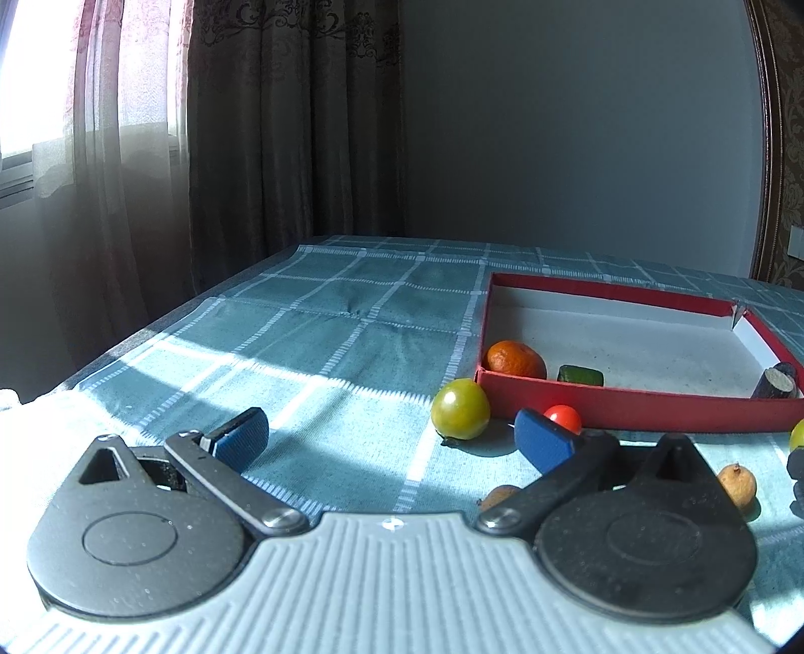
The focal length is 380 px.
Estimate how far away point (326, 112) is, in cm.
88.3
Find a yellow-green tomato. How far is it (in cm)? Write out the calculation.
Location: (460, 409)
Opposite edges: (460, 378), (460, 439)
Size in the image = 439 - 378 = 61 px
Physical size ≈ 3.5 cm
Distance = focal length × physical size / size in the image = 380 × 3.5 / 61 = 21.8 cm
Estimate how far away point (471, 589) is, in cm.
4.1
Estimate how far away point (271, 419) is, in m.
0.223
